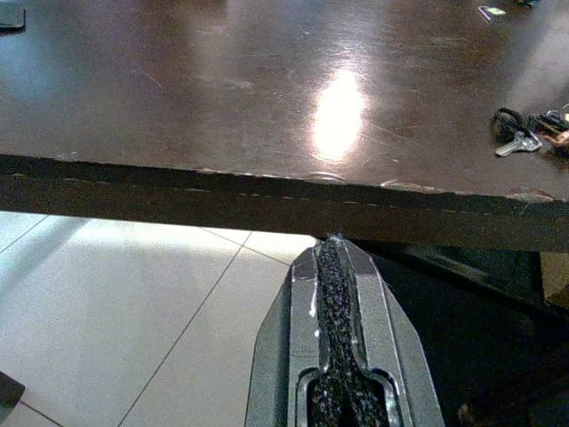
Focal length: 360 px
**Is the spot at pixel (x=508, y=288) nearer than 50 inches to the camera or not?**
yes

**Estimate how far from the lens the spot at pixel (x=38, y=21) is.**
Around 13.6 inches.

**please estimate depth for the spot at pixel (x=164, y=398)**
Approximately 31.7 inches.

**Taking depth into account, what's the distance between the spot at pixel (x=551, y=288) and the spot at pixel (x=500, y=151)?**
It's about 31.8 inches.

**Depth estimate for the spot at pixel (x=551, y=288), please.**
It's roughly 34.2 inches from the lens.

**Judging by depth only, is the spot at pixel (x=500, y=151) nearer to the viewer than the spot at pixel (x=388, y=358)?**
no

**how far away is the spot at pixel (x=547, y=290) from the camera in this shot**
Maybe 34.8 inches.

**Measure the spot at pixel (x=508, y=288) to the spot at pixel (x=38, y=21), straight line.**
Roughly 40.1 inches in a straight line.

